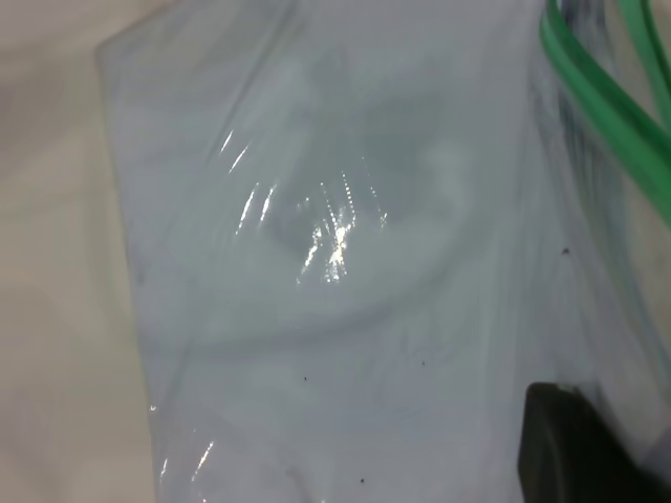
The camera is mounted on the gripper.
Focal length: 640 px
camera to the point at (69, 128) distance pls
Round it. Use a full sentence. Answer: The picture puts the point at (69, 128) at a depth of 12 inches.
How far back from the lens is the point at (37, 283)? Round it. Use a full sentence. Answer: The range from the camera to the point at (37, 283) is 11 inches.
If you measured straight from the point at (86, 163) to the point at (544, 443) with a ruler, what would you get? Round it. Use a full sentence. Answer: The straight-line distance between the point at (86, 163) and the point at (544, 443) is 10 inches.
Give me the range from the camera to the point at (583, 425). Round it. Use a full sentence. Answer: From where the picture was taken, the point at (583, 425) is about 4 inches away.
